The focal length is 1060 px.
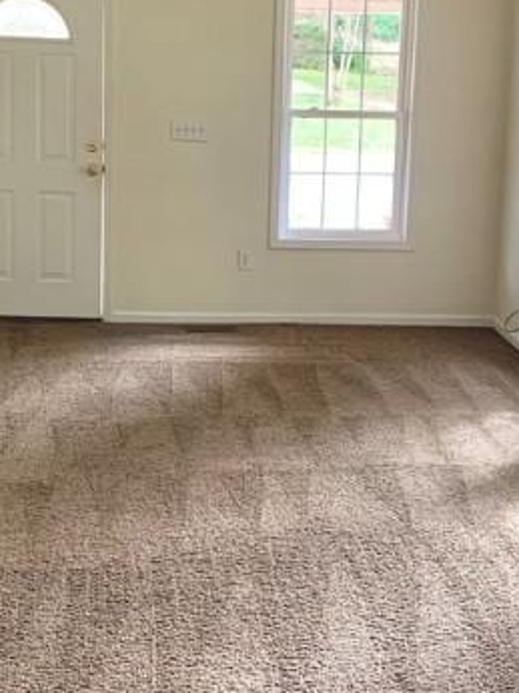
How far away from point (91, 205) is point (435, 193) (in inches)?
80.9

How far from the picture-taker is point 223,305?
6383mm

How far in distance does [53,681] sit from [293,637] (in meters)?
0.64

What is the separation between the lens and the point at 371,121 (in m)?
6.24

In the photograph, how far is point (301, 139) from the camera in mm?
6242

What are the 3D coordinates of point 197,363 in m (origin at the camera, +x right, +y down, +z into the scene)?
(-0.32, 0.08, 5.48)

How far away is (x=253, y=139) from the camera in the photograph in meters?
6.16

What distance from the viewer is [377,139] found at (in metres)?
6.27

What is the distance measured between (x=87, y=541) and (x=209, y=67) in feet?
11.4

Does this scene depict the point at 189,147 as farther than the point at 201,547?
Yes

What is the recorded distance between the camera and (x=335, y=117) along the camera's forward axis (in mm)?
6213

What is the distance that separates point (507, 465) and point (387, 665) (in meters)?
1.60

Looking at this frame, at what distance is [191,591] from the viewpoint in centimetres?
311

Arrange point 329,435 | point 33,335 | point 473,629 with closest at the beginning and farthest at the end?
point 473,629 → point 329,435 → point 33,335

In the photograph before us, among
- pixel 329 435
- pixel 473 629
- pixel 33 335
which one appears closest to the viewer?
pixel 473 629

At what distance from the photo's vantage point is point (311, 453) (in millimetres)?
4249

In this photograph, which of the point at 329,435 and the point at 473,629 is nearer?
the point at 473,629

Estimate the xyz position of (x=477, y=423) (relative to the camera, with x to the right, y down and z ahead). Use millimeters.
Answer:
(953, 331, 4688)

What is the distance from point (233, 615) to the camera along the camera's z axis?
2990mm

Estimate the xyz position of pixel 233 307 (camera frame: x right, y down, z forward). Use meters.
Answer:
(-0.16, -0.24, 6.39)

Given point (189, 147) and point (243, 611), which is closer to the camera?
point (243, 611)

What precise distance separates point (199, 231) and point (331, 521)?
3004 millimetres

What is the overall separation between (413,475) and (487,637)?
3.84 feet
